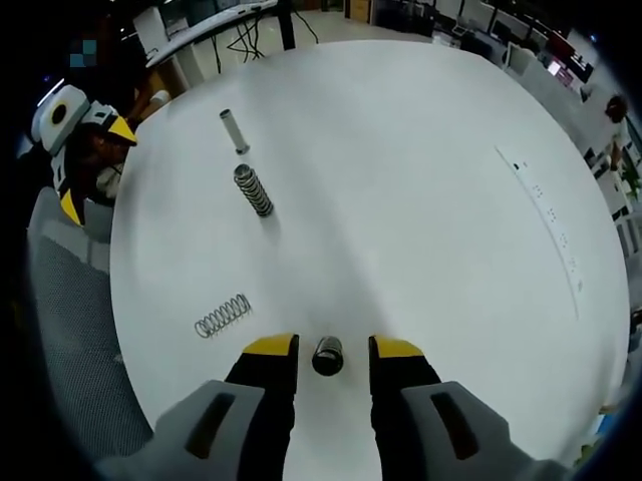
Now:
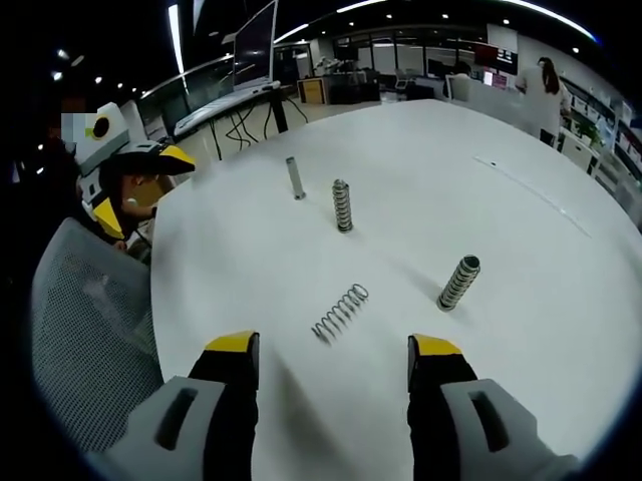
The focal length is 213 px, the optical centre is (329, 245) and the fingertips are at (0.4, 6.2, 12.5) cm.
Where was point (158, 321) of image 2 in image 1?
[114, 272]
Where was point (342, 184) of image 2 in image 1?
[247, 171]
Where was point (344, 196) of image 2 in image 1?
[252, 183]
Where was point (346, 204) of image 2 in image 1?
[257, 190]
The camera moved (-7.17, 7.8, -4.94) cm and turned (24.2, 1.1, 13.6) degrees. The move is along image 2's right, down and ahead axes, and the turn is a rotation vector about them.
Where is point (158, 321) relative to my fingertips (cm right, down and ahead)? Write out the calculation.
In image 1: (114, 272)
Lens distortion: too large to triangulate
Estimated depth ≈ 17.2 cm
Right of the camera ≈ -19.4 cm
Down from the camera ≈ 8.6 cm
From the fingertips = (right, down, depth) - fingertips = (-19.4, 8.6, 17.2) - (0.4, 6.2, 12.5) = (-19.8, 2.4, 4.7) cm
Between the fingers? no
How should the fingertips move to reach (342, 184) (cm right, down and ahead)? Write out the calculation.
In image 1: (247, 171)
Lens distortion: small
With the camera's turn undone = (247, 171) rotated by (-24.2, -1.1, -13.6) degrees = (241, 284)
Disparity in x = 241 - 342 = -101 px
Pixels from centre = 241 - 329 = -88 px
Depth = (focal length × move right - pixels from centre × move ahead) / disparity = (213 × (-7.17) - (-88) × (-4.94)) / (-101) = (-1527.21 - 434.72) / (-101) = -1961.93 / (-101) = 19.4 cm
Right of the camera = (x - centre x) × depth / focal length = (342 - 329) × 19.4 / 213 = 1.2 cm
Down from the camera = (y - centre y) × depth / focal length = (184 - 245) × 19.4 / 213 = -5.6 cm
From the fingertips = (right, down, depth) - fingertips = (1.2, -5.6, 19.4) - (0.4, 6.2, 12.5) = (0.8, -11.8, 6.9) cm
Between the fingers? no
